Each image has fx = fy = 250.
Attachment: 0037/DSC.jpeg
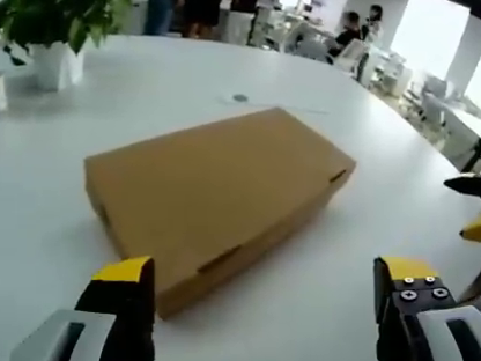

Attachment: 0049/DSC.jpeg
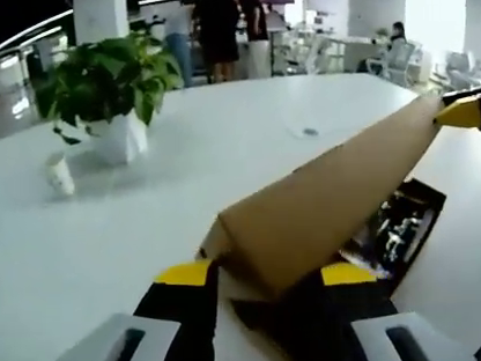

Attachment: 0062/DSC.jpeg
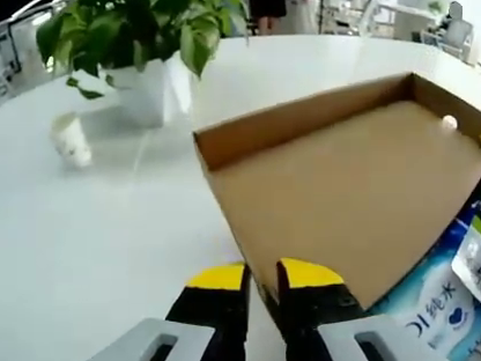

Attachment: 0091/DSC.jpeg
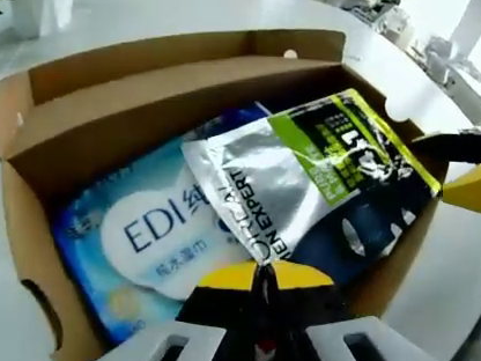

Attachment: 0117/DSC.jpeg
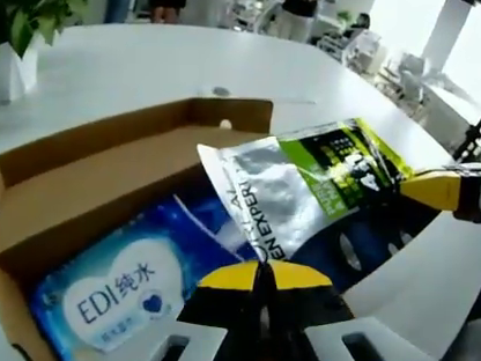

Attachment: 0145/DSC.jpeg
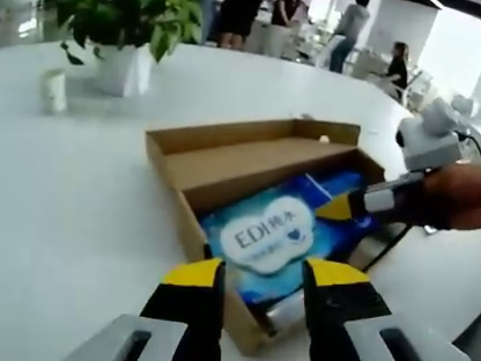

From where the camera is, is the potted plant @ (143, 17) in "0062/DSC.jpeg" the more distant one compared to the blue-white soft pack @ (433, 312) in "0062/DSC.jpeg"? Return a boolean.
True
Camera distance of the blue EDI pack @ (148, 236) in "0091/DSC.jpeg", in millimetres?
The depth of the blue EDI pack @ (148, 236) in "0091/DSC.jpeg" is 131 mm.
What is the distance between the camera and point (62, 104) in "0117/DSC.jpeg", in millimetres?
The camera sees point (62, 104) in "0117/DSC.jpeg" at a depth of 344 mm.
